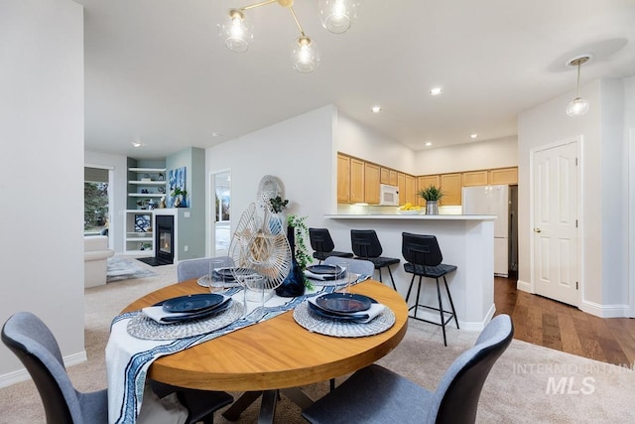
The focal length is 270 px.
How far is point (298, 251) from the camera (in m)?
1.253
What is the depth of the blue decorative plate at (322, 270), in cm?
163.2
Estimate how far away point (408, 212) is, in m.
3.709
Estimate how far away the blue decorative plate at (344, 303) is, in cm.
106.3
